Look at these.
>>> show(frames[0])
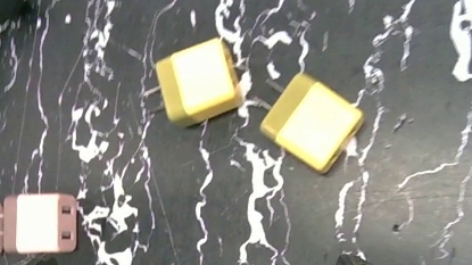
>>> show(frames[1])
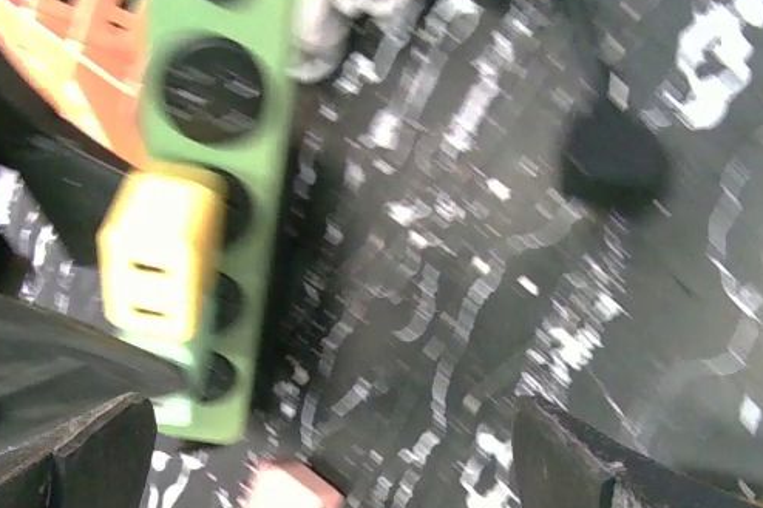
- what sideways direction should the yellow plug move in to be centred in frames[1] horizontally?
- right
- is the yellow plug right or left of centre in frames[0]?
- right
